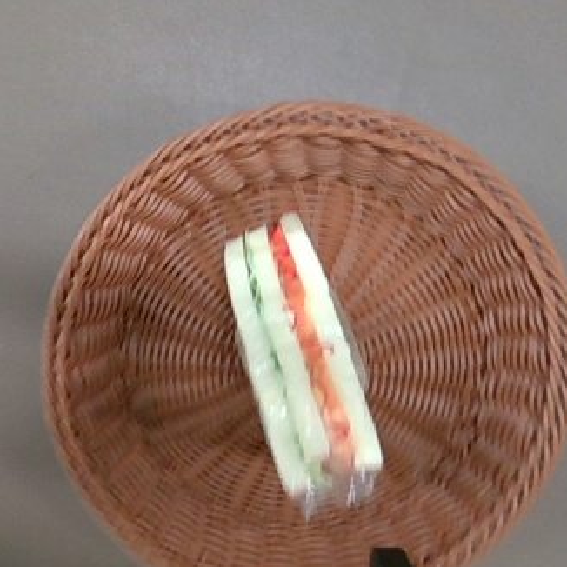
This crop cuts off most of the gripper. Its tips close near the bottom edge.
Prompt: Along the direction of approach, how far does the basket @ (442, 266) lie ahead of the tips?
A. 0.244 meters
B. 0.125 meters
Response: A

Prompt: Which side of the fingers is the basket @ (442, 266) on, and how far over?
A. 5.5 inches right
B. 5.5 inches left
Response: A

